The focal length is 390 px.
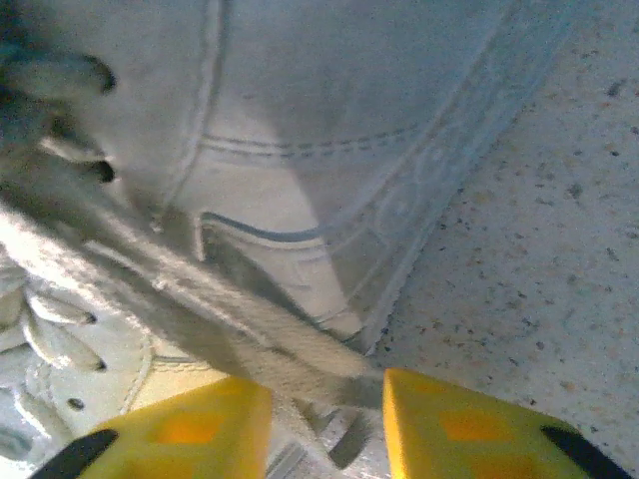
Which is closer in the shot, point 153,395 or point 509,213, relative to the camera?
point 153,395

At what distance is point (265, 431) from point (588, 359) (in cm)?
9.6

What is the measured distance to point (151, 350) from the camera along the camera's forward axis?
3.03 inches

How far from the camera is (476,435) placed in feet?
0.235

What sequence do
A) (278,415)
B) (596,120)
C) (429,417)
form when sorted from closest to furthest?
(429,417)
(278,415)
(596,120)

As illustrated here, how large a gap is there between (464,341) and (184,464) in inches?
3.67

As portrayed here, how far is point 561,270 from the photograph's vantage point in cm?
11.7

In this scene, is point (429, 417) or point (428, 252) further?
point (428, 252)

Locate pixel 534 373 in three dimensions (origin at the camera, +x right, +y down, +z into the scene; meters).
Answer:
(0.065, 0.040, 0.118)

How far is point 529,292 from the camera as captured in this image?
119mm

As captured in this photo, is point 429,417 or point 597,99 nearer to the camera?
point 429,417

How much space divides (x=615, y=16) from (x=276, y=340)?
13.4cm

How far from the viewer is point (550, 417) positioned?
0.067 m

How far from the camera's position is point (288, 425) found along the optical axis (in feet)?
0.321

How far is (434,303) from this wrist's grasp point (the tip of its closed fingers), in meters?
0.051

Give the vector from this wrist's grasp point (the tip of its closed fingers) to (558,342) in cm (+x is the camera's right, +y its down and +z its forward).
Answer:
(7.0, -0.5, 2.3)

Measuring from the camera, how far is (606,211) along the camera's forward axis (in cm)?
11.4

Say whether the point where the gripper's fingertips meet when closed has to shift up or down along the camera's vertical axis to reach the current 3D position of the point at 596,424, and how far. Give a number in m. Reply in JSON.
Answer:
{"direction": "down", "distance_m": 0.018}

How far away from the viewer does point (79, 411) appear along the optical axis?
0.086 meters

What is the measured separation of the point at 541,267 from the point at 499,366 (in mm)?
33

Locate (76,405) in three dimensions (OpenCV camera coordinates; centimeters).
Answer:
(-5.5, 3.6, 8.6)

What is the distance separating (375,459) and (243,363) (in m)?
0.080

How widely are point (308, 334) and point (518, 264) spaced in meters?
0.078

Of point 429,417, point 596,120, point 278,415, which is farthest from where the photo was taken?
point 596,120

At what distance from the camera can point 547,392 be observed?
0.117m

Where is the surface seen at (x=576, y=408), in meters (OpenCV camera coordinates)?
(0.076, 0.049, 0.114)

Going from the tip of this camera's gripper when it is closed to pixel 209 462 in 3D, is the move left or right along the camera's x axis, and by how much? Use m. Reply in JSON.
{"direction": "left", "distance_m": 0.018}
